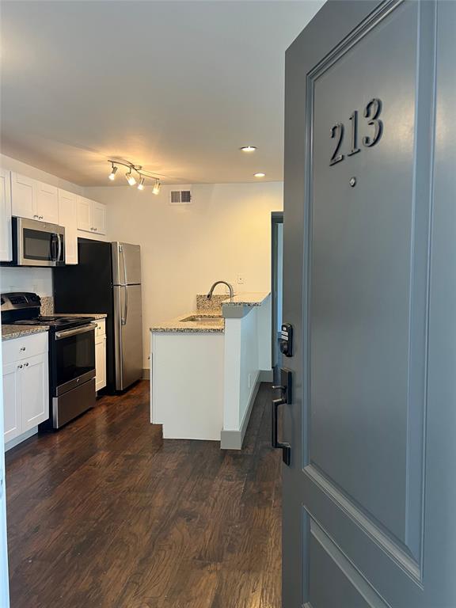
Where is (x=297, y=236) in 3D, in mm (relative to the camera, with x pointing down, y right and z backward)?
(-174, 178, -1146)

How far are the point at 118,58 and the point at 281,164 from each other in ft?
8.55

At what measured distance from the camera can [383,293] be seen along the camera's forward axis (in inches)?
31.6

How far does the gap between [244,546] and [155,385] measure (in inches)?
66.5

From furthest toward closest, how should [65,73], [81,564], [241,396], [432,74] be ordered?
[241,396] > [65,73] > [81,564] > [432,74]

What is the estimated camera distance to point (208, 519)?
98.2 inches

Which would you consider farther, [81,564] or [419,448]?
[81,564]

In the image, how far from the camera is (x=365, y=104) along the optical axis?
858 millimetres

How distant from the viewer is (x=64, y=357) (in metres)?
4.00

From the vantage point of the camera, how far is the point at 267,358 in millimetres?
5695

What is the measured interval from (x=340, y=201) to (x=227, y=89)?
2143mm

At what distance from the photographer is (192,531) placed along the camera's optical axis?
7.79ft

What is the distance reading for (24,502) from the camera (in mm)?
2662

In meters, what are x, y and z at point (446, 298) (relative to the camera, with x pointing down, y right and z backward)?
(-0.01, 0.32, -0.66)

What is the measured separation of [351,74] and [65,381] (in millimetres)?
3735

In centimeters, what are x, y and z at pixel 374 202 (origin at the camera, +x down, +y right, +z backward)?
(-19, 27, -83)

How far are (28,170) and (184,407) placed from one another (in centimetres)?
292

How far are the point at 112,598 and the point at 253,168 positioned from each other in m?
4.02

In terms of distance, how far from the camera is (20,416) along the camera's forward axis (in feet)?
11.3

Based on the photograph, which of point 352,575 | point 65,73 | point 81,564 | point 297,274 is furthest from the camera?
point 65,73

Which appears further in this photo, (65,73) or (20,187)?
(20,187)

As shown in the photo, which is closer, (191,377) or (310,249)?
(310,249)

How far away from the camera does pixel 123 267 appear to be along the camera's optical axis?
507 centimetres
